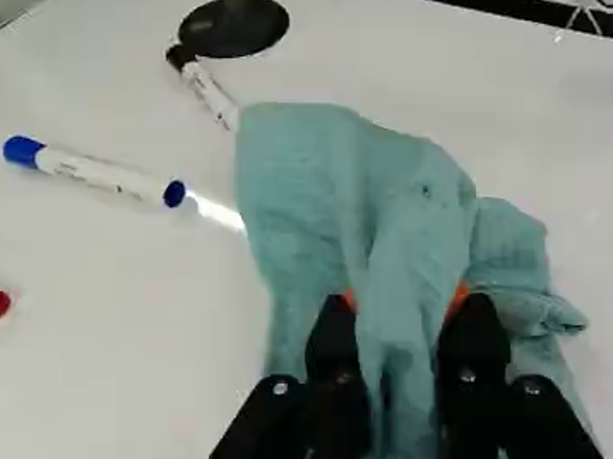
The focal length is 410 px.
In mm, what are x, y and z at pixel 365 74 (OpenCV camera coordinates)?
(44, -116, 301)

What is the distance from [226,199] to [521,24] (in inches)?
10.74

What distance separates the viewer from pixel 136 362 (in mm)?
217

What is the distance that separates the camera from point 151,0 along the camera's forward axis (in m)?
0.398

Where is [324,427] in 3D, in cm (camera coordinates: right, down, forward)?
(0.5, 5.3, 11.3)

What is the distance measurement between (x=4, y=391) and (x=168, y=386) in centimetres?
7.6

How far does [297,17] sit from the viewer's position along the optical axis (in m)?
0.354

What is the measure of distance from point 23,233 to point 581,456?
0.294 metres

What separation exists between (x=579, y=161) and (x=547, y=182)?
2.9 cm

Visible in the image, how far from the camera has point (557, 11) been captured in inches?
12.06

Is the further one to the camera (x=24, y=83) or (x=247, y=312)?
(x=24, y=83)

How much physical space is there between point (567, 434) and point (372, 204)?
91mm

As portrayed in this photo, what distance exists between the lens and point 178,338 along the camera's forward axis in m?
0.219

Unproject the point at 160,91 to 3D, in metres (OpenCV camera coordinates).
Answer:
(-0.103, -0.101, 0.325)

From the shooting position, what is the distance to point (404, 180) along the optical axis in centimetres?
13.8

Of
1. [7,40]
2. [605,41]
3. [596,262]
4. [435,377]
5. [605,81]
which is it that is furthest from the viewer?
[7,40]

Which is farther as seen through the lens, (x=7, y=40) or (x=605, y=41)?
(x=7, y=40)

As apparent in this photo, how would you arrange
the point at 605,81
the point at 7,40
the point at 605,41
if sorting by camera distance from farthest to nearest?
the point at 7,40, the point at 605,41, the point at 605,81

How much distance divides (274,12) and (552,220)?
0.945 feet

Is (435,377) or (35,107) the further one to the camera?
(35,107)

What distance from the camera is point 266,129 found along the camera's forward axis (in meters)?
0.169

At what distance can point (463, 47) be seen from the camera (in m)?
0.301

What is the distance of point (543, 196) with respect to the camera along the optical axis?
219 millimetres
